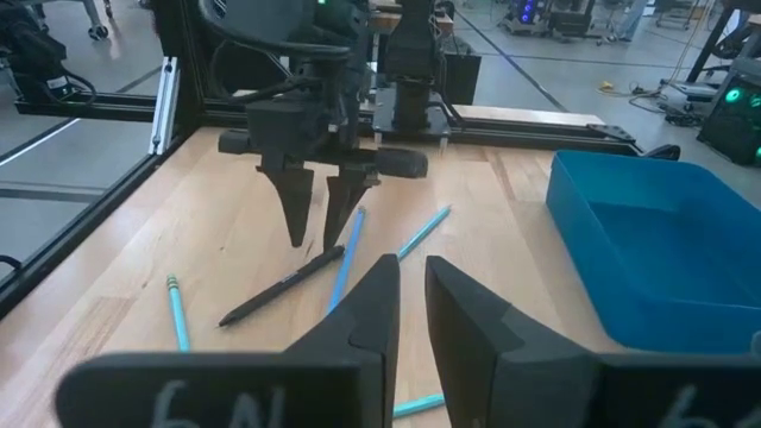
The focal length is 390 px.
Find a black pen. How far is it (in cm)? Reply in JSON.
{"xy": [244, 307], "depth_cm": 32.6}
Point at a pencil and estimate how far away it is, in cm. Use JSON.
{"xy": [181, 328], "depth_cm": 30.7}
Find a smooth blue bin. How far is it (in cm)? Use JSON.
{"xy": [659, 227], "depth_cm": 47.3}
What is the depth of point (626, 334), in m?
0.319
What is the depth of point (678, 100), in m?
3.385
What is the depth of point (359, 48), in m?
0.306
